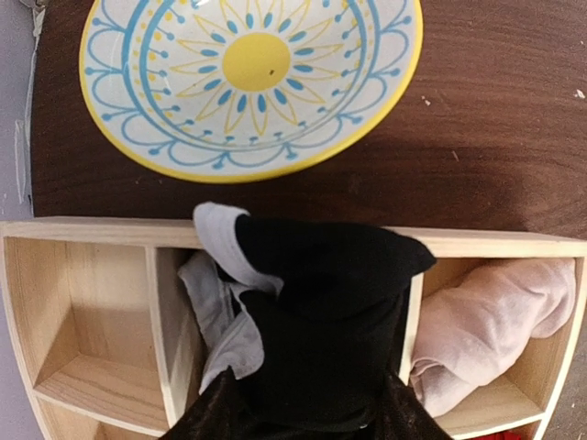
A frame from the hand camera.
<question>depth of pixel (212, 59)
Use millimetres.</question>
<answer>124 millimetres.</answer>
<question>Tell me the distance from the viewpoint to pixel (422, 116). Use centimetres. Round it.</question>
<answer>14 centimetres.</answer>
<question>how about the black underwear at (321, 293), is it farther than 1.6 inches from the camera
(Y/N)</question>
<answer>Y.</answer>
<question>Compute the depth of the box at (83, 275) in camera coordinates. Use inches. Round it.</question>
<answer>6 inches.</answer>
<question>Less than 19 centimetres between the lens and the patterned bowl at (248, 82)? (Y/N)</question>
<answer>Y.</answer>
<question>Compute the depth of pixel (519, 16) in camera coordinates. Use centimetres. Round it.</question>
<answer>13 centimetres.</answer>
